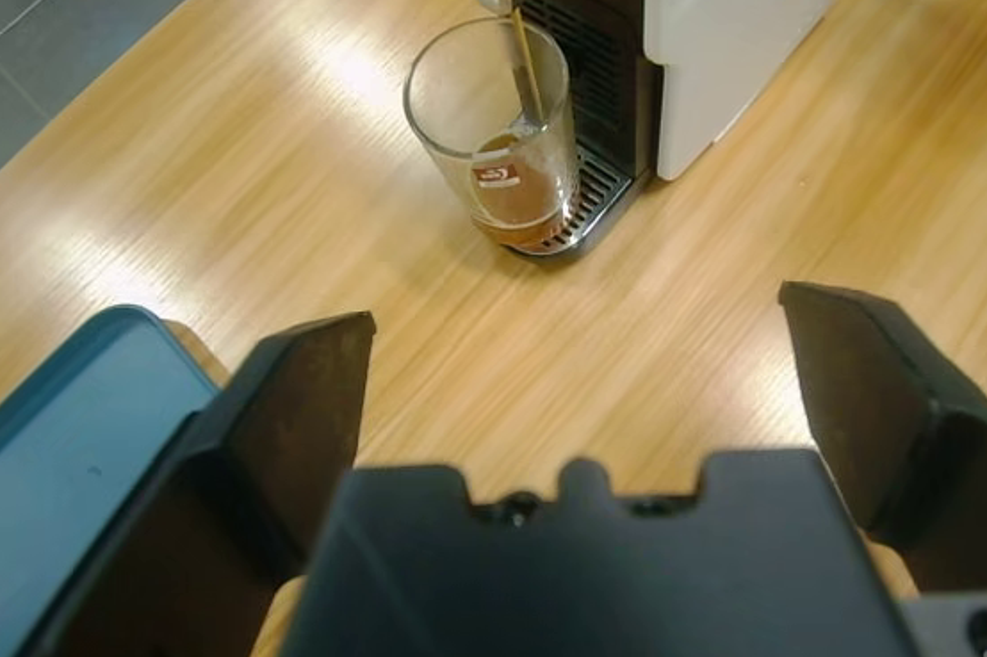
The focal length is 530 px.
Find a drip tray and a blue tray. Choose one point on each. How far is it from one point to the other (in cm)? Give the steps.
Drip tray: pixel (606, 193), depth ~ 29.7 cm
Blue tray: pixel (81, 429), depth ~ 31.2 cm
Offset in the image plane ~ 34.2 cm
Depth offset = 31.2 - 29.7 = 1.5 cm
Straight-line distance = sqrt(offset in the image plane**2 + depth offset**2) = sqrt(34.2**2 + 1.5**2) = 34.2 cm
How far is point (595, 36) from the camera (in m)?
0.224
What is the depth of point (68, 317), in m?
0.339
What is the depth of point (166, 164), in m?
0.368
